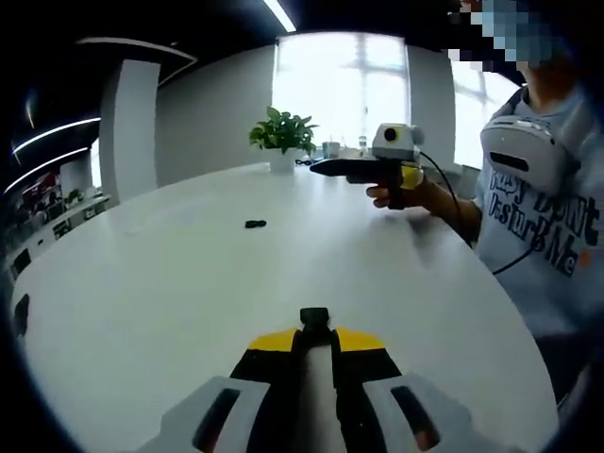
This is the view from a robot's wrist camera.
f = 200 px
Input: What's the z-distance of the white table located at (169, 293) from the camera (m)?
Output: 0.151 metres
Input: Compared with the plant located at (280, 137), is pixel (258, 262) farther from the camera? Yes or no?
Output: no
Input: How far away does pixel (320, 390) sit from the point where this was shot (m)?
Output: 0.086 metres
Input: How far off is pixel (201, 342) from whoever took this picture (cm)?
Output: 11.0 centimetres
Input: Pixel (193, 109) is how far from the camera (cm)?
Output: 213.1 centimetres
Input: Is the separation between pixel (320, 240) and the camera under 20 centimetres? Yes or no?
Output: no
